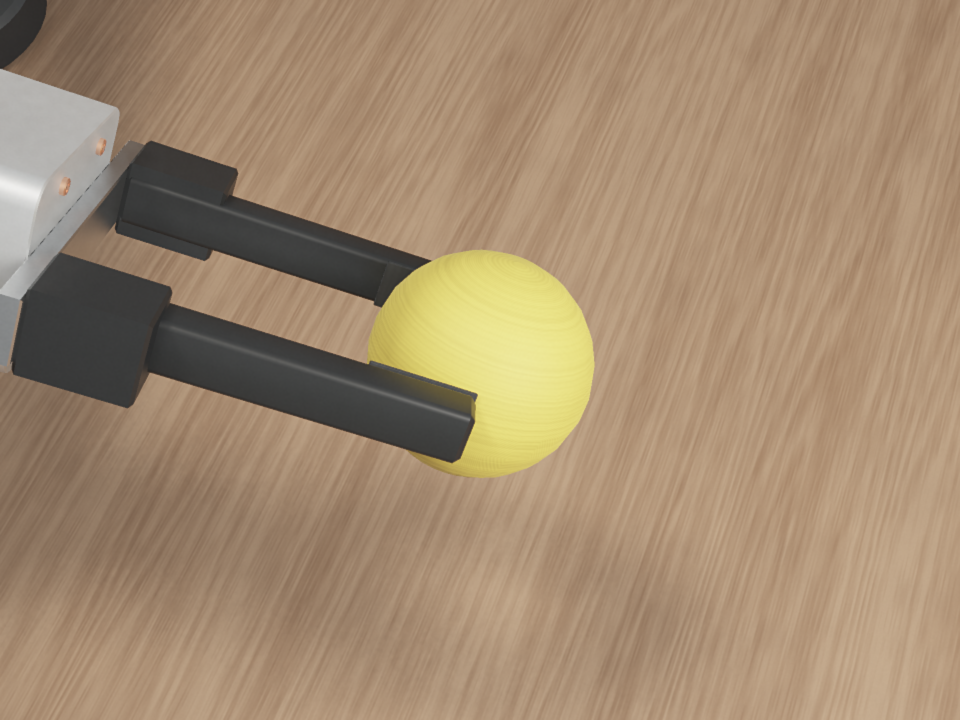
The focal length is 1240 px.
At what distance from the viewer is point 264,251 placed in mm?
384

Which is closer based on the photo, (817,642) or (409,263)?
(409,263)

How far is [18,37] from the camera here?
79.0 centimetres

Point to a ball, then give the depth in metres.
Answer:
(492, 353), 0.330 metres

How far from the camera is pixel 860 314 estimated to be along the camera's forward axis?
0.70 meters

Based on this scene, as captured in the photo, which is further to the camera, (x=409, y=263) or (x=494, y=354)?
(x=409, y=263)

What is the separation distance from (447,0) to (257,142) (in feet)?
0.55

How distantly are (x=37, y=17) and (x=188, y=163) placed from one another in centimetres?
48.8

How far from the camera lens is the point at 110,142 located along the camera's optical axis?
0.37 m

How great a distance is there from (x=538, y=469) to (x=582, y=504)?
3.0 centimetres

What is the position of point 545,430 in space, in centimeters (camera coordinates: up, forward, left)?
(-2.0, 34.2, -1.8)

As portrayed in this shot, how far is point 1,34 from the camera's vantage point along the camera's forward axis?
0.78 meters

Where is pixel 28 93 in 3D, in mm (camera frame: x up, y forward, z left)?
(75, 348, 127)

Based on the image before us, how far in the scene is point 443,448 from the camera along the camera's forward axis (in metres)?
0.32

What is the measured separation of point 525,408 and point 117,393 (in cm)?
10.6

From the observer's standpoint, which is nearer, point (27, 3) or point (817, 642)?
point (817, 642)

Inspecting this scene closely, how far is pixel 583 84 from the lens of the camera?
785 millimetres

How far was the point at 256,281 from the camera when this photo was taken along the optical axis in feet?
2.35
